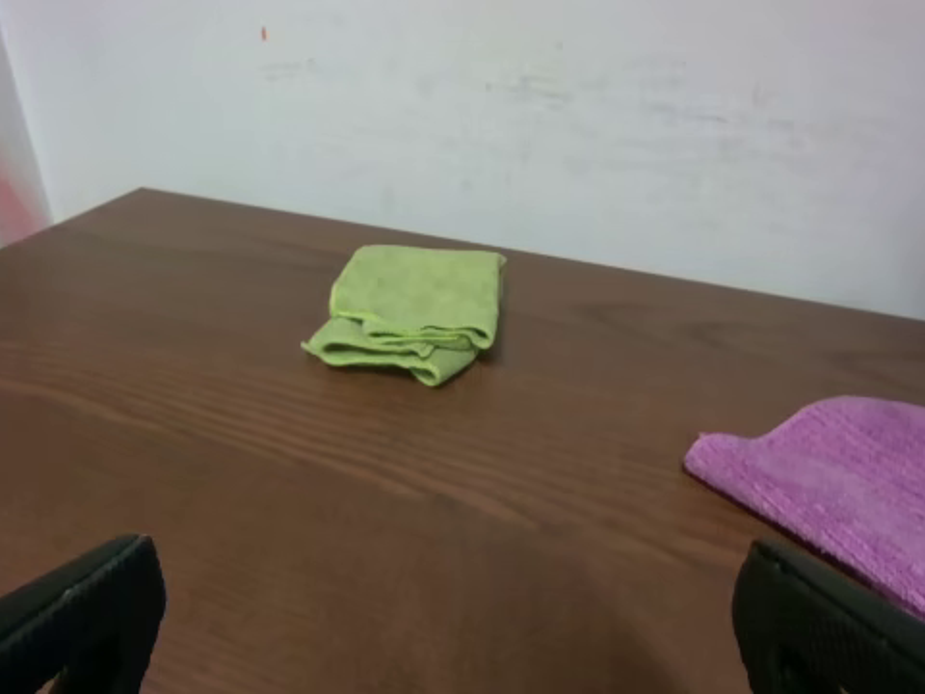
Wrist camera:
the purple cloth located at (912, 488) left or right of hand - right
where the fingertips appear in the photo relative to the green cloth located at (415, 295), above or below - below
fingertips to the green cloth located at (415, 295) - 364 mm
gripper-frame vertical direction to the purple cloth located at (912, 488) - down
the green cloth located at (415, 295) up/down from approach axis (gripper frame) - 93 mm down
